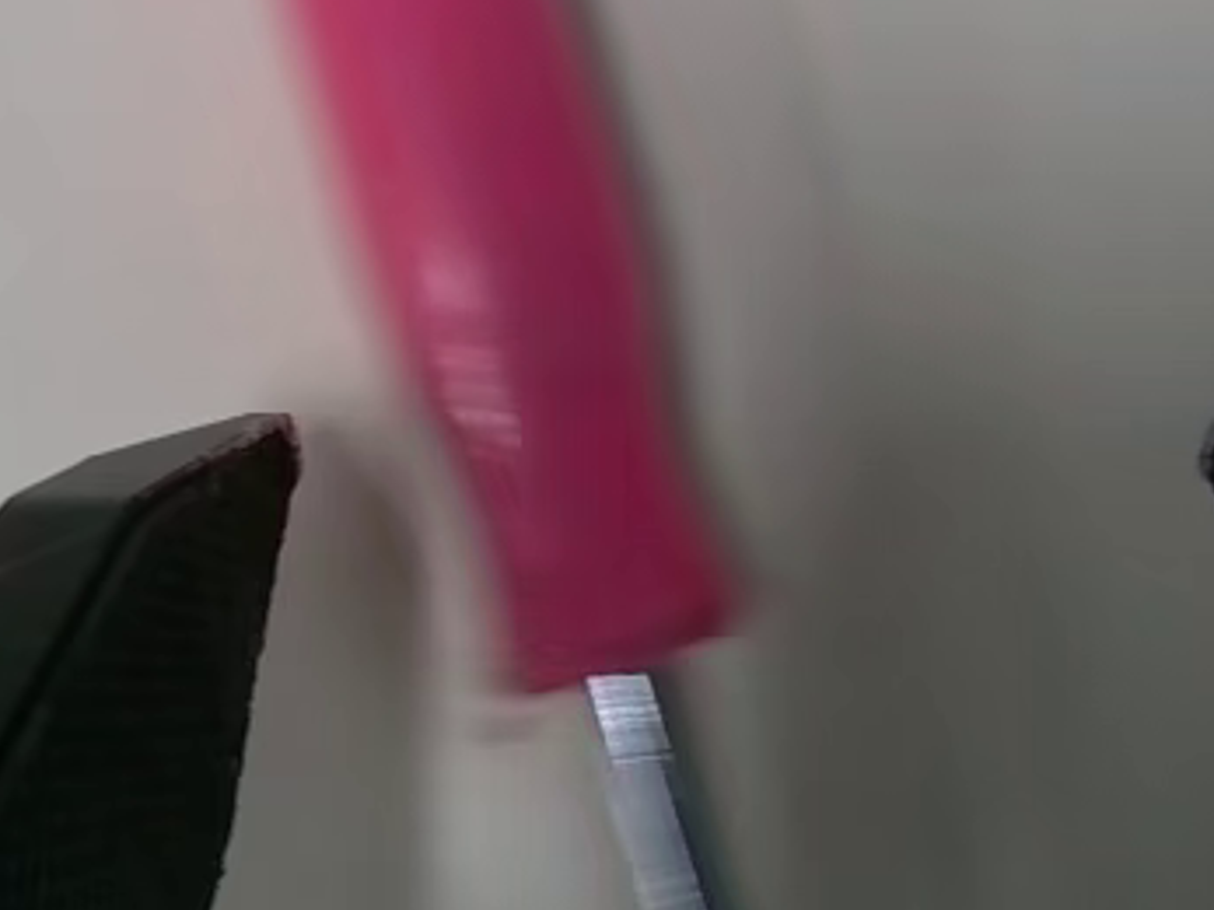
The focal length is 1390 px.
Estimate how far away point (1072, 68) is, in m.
0.126
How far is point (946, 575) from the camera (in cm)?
11.1
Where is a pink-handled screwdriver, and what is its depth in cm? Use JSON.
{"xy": [467, 341], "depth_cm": 9.9}
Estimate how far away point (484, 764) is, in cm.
10.2
